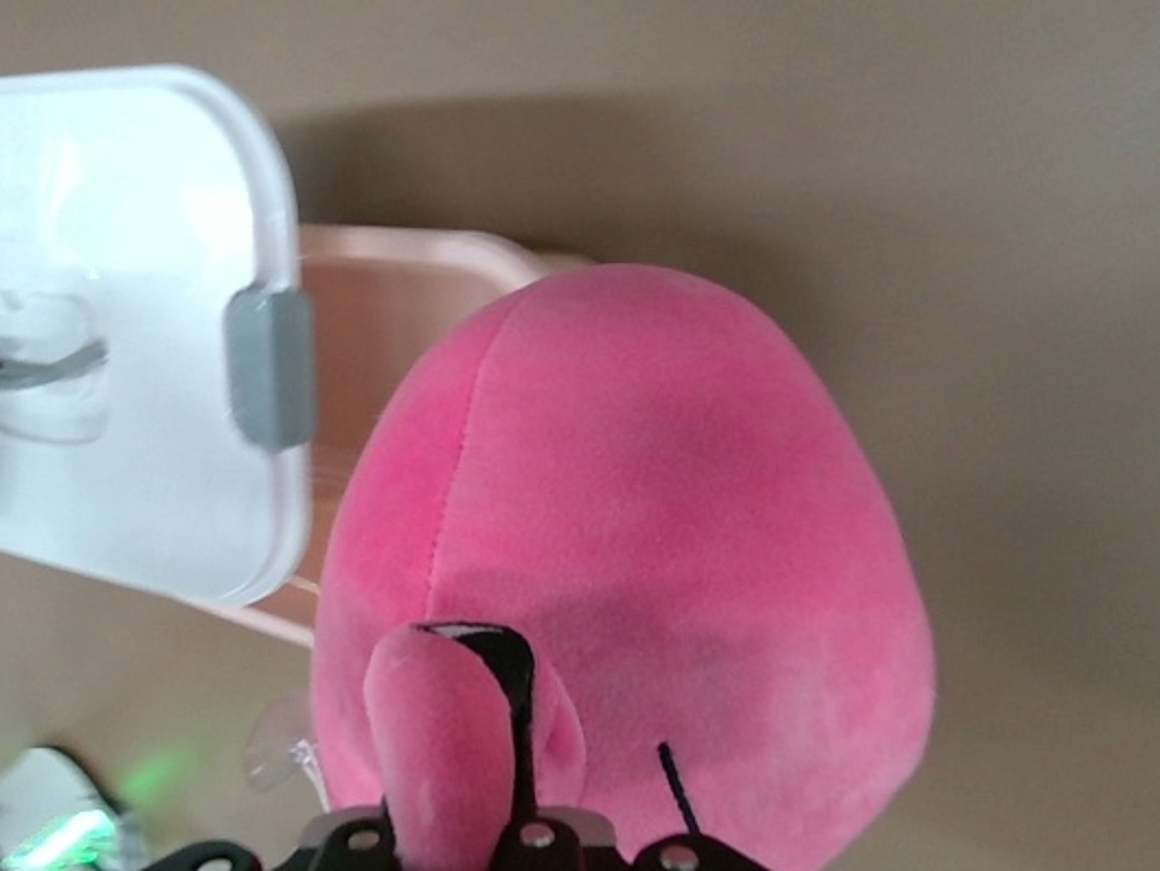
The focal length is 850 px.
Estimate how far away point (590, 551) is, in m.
0.172
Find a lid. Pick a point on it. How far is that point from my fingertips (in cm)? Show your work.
Where the fingertips would meet: at (469, 769), depth ~ 16.4 cm
Lid: at (53, 216), depth ~ 35.6 cm
Forward = object depth - fingertip depth = 35.6 - 16.4 = 19.2 cm
Right of the fingertips ~ -18.9 cm
Down from the fingertips ~ -16.3 cm
Straight-line distance = sqrt(forward**2 + right**2 + down**2) = sqrt(19.2**2 + (-18.9)**2 + (-16.3)**2) = 31.5 cm
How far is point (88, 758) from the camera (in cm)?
95.2
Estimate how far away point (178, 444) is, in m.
0.364
